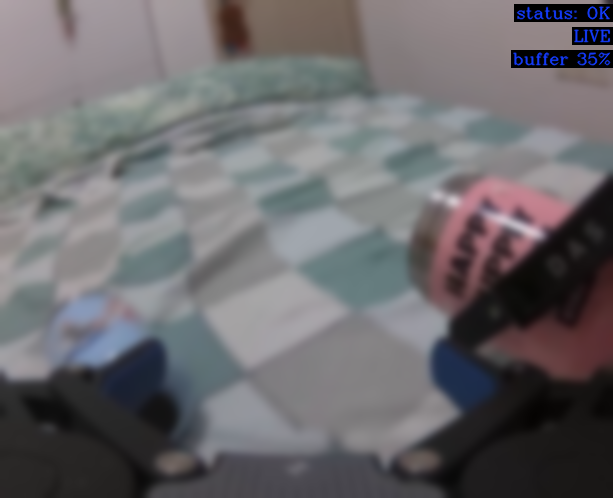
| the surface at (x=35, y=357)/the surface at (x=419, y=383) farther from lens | surface at (x=35, y=357) |
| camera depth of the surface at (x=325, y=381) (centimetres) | 26.6 |
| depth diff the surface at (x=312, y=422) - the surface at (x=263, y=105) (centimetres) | -74.3 |
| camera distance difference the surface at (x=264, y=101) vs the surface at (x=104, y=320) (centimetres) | 74.2 |
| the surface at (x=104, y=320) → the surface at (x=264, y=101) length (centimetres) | 84.7 |
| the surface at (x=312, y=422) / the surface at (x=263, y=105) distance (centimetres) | 87.7 |
